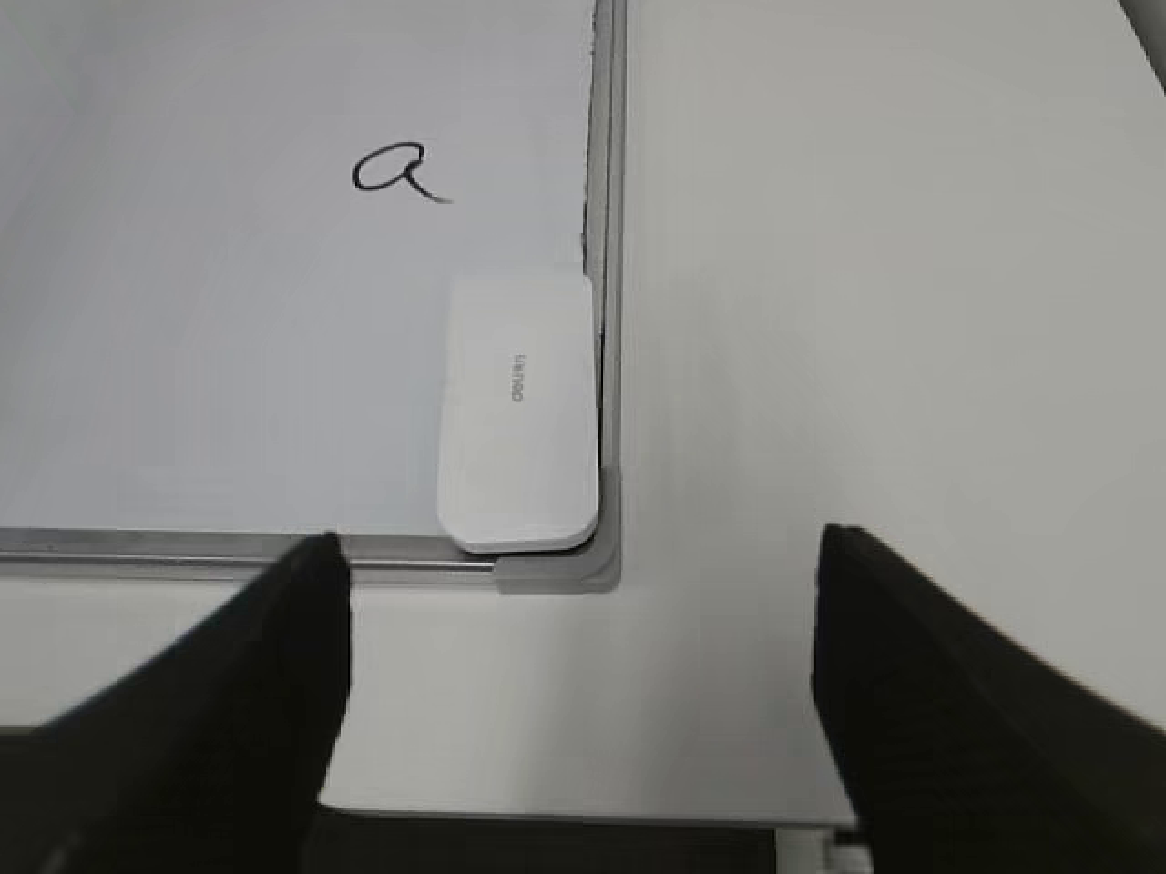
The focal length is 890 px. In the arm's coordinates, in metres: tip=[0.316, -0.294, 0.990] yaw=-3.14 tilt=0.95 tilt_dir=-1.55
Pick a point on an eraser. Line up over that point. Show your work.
Eraser: pixel (521, 419)
Spot straight below the gripper: (585, 792)
Error right in the image ≈ -0.023 m
Error up in the image ≈ 0.130 m
Image right, in the arm's axes = (cos(yaw), sin(yaw)) = (cos(-3.14), sin(-3.14)) = (-1.000, -0.002)
Image up, in the arm's axes = (-sin(yaw), cos(yaw)) = (0.002, -1.000)
Move = error right × image right + error up × image up = -0.023 × (-1.000, -0.002) + 0.130 × (0.002, -1.000) = (0.023, -0.130) m
Goal = tip + move = (0.316, -0.294) + (0.023, -0.130) = (0.339, -0.424) m
Distance to move = √(0.023² + (-0.130)²) = 0.132 m
Already lined up (within 0.02 m)? 0.132 ≥ 0.02, so no
